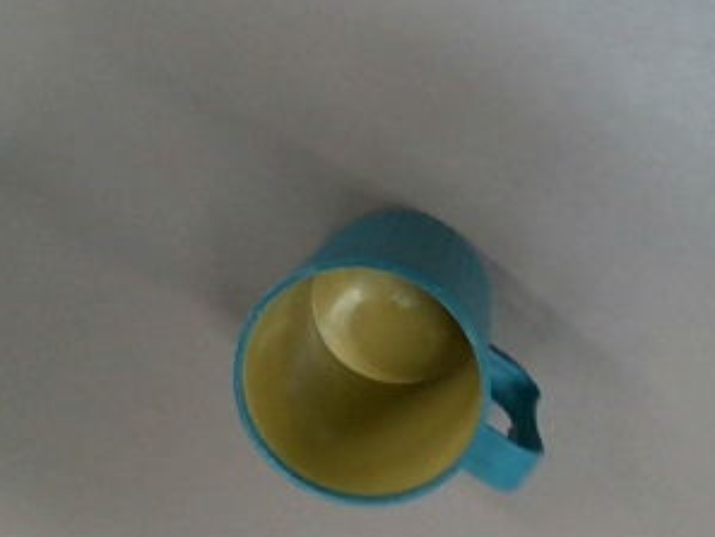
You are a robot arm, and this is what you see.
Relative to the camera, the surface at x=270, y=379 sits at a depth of 339mm.
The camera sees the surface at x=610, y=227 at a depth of 362mm.
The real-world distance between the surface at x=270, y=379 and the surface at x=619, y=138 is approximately 160mm.
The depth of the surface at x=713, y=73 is 340mm.
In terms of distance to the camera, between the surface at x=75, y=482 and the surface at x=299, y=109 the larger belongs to the surface at x=75, y=482.
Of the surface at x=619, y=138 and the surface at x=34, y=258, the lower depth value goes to the surface at x=619, y=138.
